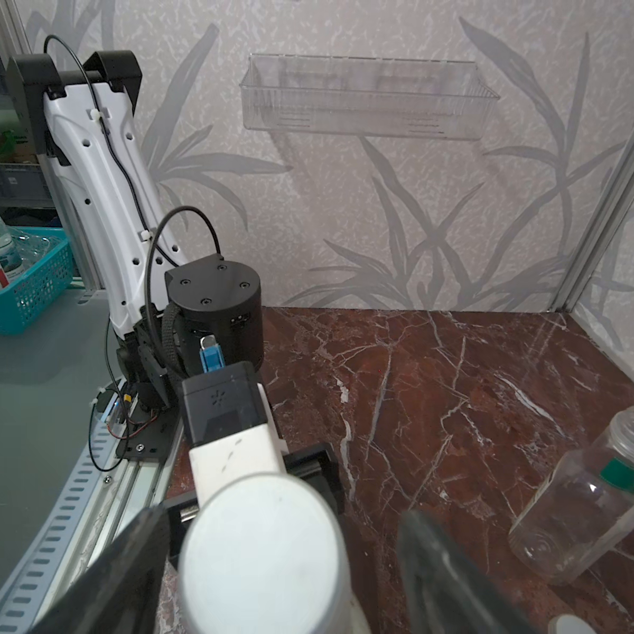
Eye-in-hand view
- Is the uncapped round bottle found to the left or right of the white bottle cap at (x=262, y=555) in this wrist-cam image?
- right
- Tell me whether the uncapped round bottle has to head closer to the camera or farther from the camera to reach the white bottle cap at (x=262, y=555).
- closer
